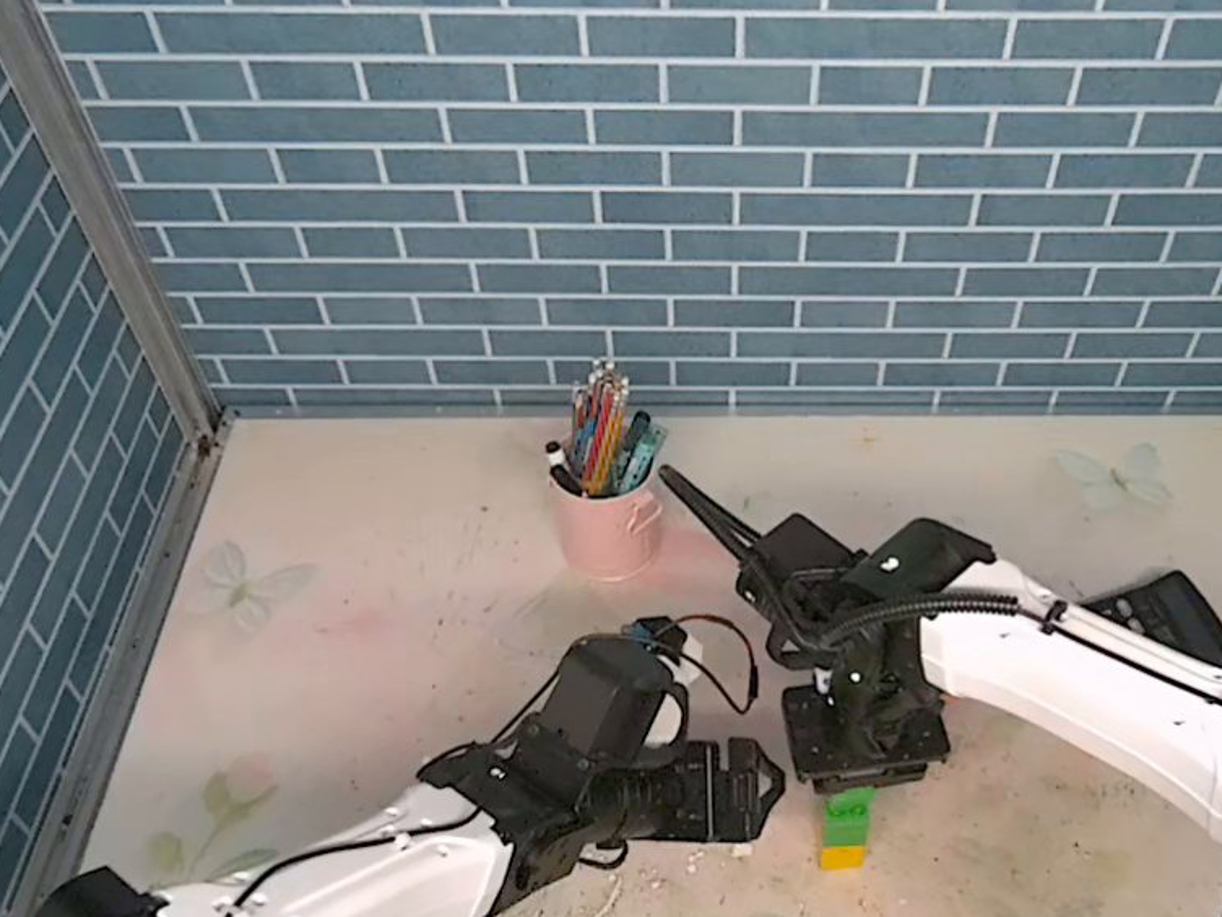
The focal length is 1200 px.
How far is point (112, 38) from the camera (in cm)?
95.0
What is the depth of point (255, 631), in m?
1.062
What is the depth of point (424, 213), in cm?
108.8
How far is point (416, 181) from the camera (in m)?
1.062
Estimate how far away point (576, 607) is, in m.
1.080
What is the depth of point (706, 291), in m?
1.151
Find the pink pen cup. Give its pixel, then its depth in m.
(610, 537), 1.055 m
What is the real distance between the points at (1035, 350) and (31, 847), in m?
1.013
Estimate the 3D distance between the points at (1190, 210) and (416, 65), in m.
0.688
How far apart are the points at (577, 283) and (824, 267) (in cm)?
23.6
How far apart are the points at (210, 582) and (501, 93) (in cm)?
51.6
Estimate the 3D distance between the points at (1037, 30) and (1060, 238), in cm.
21.2
